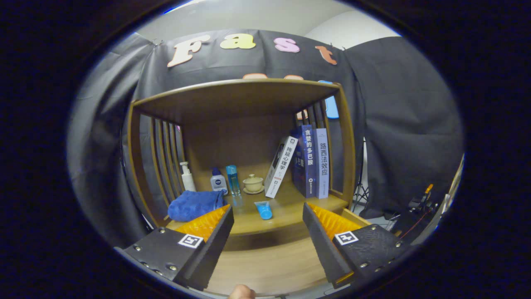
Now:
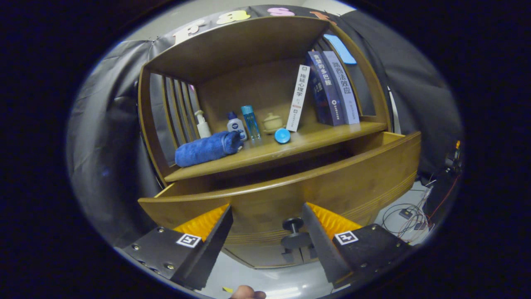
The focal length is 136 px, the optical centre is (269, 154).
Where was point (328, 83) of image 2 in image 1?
[310, 162]
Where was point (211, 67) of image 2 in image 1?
[203, 114]
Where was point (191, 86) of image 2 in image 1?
[177, 127]
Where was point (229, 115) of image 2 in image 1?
[213, 171]
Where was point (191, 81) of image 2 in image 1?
[178, 122]
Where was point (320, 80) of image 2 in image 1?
[303, 158]
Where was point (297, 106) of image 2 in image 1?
[278, 178]
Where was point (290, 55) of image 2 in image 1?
[281, 112]
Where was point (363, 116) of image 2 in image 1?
[332, 190]
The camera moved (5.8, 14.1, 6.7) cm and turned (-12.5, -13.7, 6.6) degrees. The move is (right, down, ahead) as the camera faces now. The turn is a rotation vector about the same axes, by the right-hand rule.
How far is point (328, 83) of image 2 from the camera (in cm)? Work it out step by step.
Same point in image 1: (310, 162)
Lens distortion: too large to triangulate
Estimated depth ≈ 28.8 cm
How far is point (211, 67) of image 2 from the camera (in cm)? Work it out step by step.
Same point in image 1: (203, 114)
Lens distortion: too large to triangulate
Estimated depth ≈ 38.1 cm
